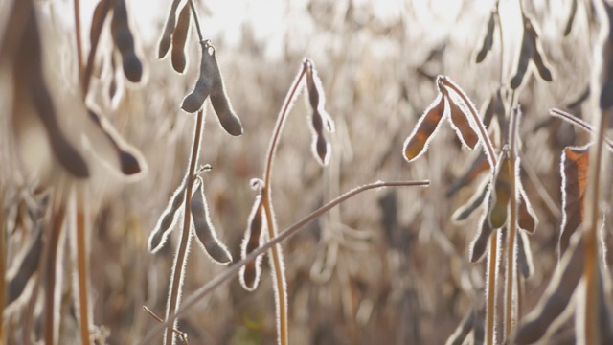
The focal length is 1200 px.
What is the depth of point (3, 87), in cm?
32.5
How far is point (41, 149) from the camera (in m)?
0.32
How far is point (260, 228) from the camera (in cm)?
54.1
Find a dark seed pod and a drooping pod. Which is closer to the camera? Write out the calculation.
Dark seed pod: pixel (42, 97), depth ~ 32.2 cm
Drooping pod: pixel (318, 114), depth ~ 55.7 cm
Comparison: 32.2 < 55.7
Answer: dark seed pod
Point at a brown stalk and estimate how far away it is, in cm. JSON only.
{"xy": [510, 226], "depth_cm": 49.2}
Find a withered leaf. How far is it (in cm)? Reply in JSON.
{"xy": [573, 192], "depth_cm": 48.1}
